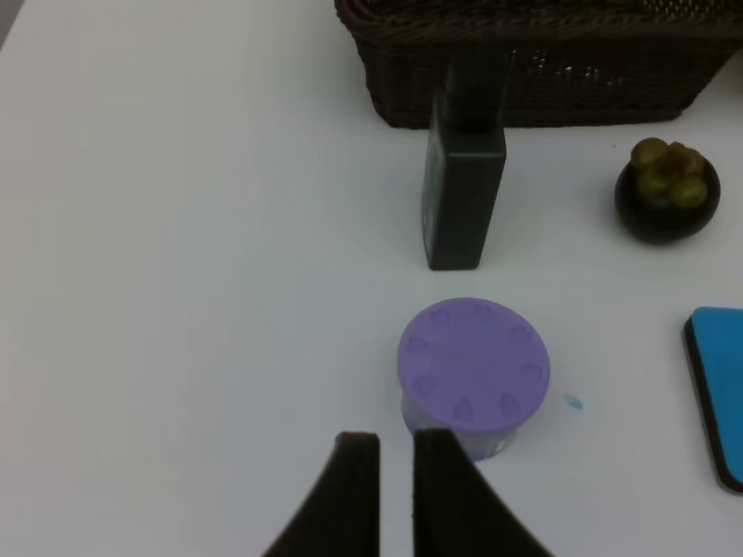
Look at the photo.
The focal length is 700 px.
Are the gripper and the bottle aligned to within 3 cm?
No.
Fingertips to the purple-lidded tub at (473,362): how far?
24.9 cm.
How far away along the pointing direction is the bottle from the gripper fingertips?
27.5 cm.
